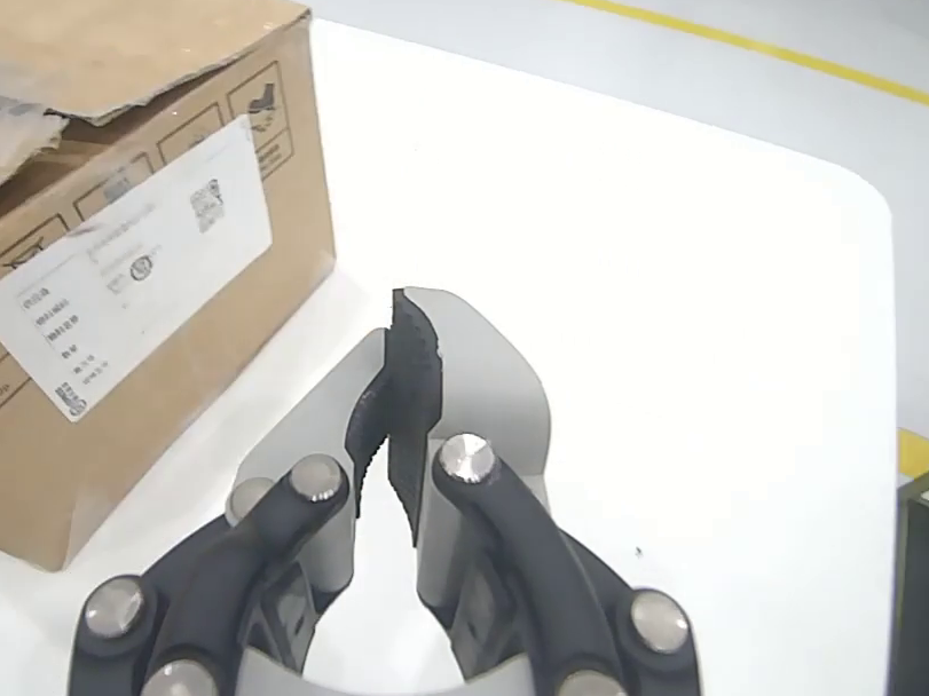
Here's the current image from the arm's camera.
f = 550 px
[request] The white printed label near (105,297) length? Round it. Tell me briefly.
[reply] About 0.13 m.
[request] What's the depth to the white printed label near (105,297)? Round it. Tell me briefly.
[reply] The camera is 0.22 m from the white printed label near (105,297).
